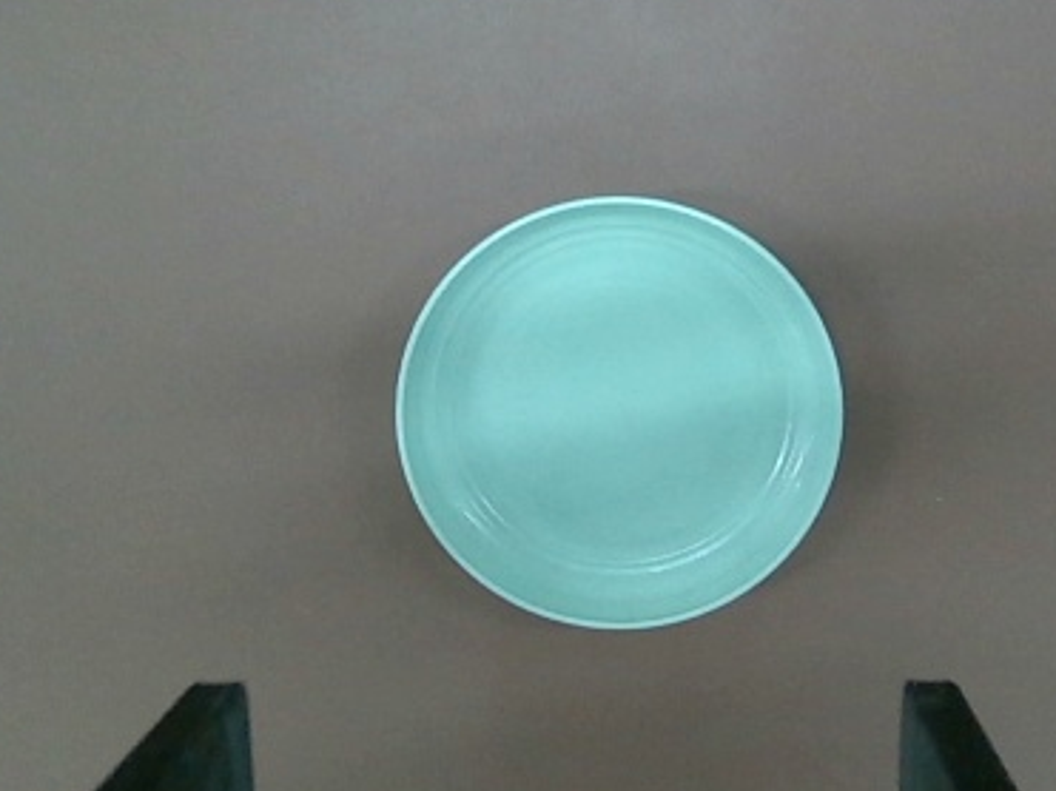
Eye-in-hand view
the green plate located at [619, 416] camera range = 51 cm
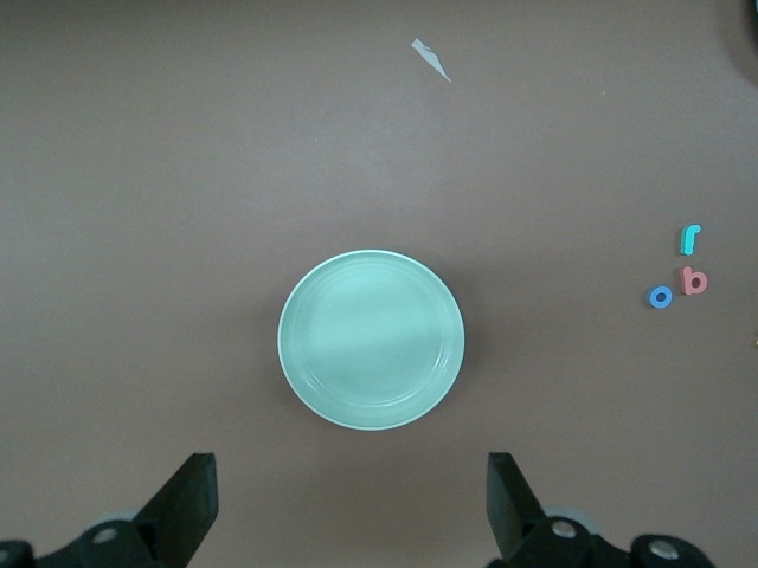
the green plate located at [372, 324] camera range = 51 cm
